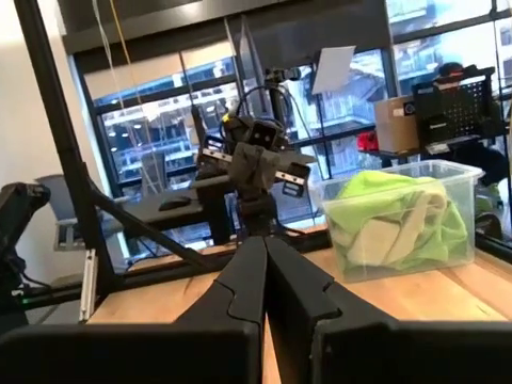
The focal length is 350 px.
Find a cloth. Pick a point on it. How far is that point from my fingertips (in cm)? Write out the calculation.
Where the fingertips would meet: pixel (268, 250), depth ≈ 10.9 cm
Cloth: pixel (395, 220), depth ≈ 55.1 cm
Forward = object depth − fingertip depth = 55.1 − 10.9 = 44.2 cm
Right of the fingertips ≈ 24.6 cm
Down from the fingertips ≈ 2.7 cm
Distance = √(forward² + right² + down²) = √(44.2² + 24.6² + 2.7²) = 50.7 cm
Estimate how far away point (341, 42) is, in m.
3.615
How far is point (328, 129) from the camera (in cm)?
377.6
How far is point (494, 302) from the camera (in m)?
0.445
